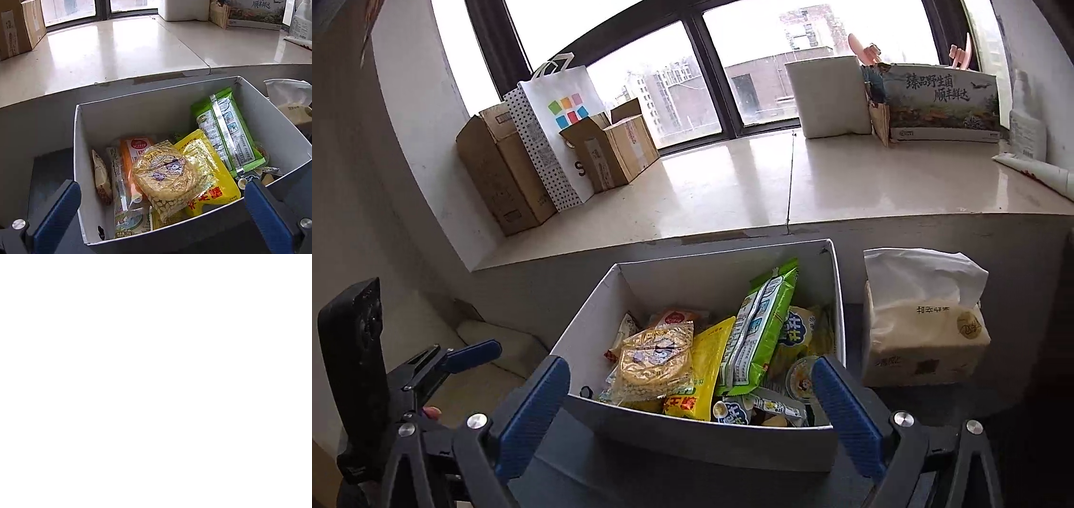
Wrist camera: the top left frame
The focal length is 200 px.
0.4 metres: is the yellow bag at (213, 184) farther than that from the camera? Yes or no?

no

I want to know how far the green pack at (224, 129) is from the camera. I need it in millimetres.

275 millimetres

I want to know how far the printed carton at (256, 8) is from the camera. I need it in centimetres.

55.9 centimetres

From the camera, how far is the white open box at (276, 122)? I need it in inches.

10.5 inches

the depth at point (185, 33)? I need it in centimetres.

51.5 centimetres

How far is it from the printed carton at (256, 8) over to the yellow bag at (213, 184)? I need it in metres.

0.670 metres

